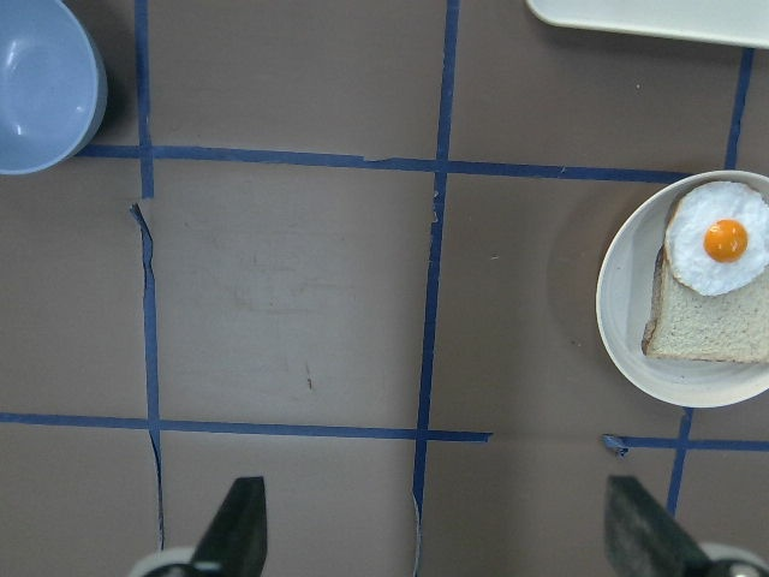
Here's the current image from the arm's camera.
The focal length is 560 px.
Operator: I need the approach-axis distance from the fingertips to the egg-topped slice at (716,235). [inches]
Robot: The gripper's remaining advance to be level with the egg-topped slice at (716,235) is 11.5 inches.
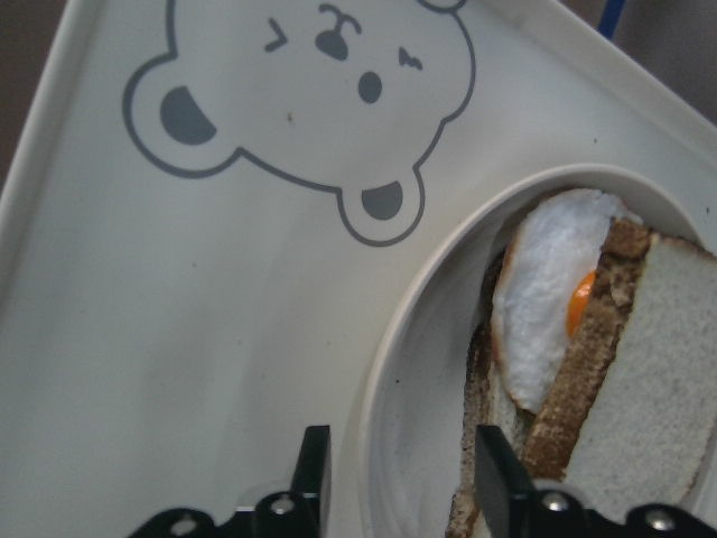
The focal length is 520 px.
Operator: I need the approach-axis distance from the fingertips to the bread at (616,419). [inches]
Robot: The gripper's remaining advance to be level with the bread at (616,419) is 1.7 inches.
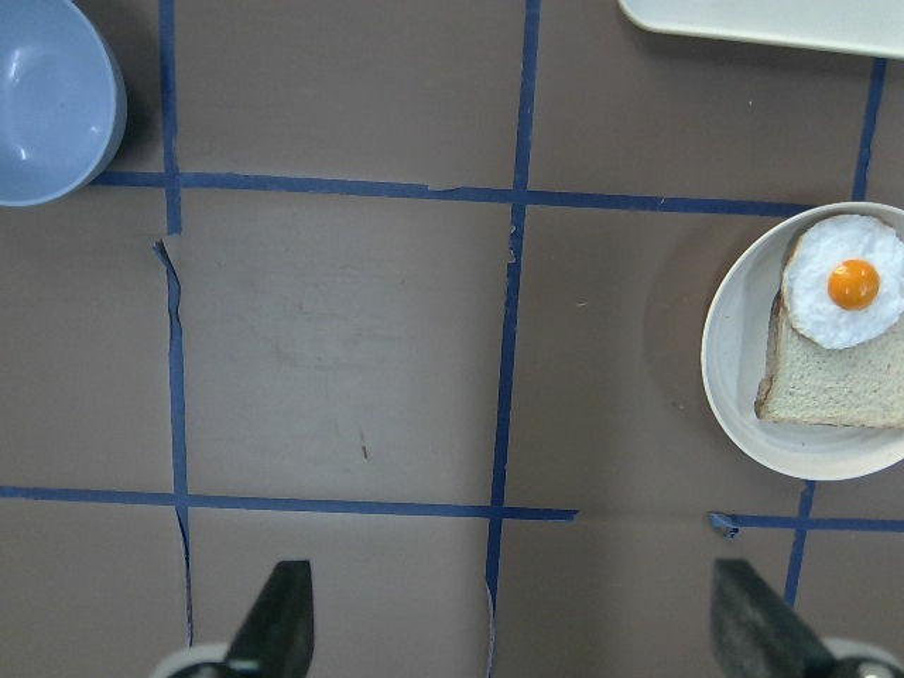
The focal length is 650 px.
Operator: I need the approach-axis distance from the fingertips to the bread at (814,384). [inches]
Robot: The gripper's remaining advance to be level with the bread at (814,384) is 12.3 inches.
